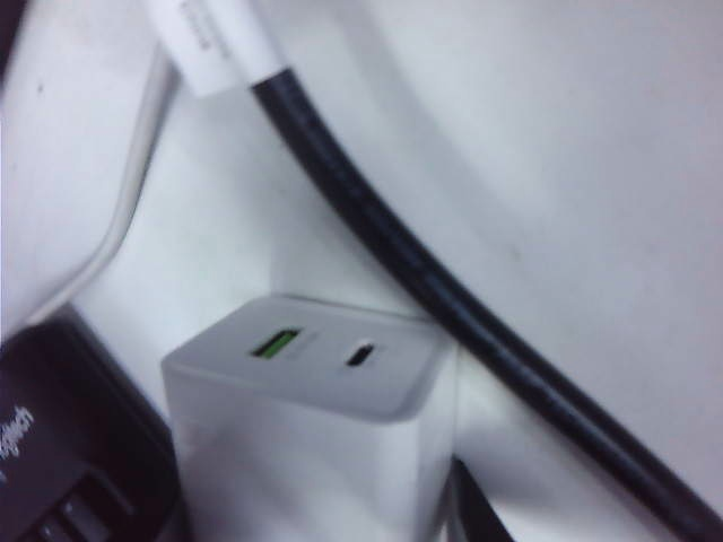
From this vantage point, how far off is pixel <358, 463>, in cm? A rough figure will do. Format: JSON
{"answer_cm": 7}
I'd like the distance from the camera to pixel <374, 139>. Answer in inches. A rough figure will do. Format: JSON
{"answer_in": 3}
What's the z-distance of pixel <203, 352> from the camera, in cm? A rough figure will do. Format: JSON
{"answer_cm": 8}
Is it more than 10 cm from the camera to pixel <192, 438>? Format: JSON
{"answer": false}
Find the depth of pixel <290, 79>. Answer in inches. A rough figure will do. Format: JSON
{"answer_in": 3}
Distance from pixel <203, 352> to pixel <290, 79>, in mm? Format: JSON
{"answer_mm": 44}
